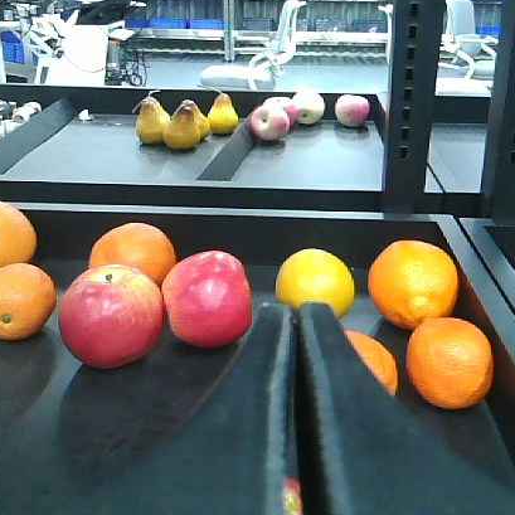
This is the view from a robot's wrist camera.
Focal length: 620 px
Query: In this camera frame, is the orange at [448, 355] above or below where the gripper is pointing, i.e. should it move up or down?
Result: down
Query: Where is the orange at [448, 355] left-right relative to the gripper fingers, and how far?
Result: right by 5.4 inches
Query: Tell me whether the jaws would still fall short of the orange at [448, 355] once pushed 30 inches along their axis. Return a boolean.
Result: false
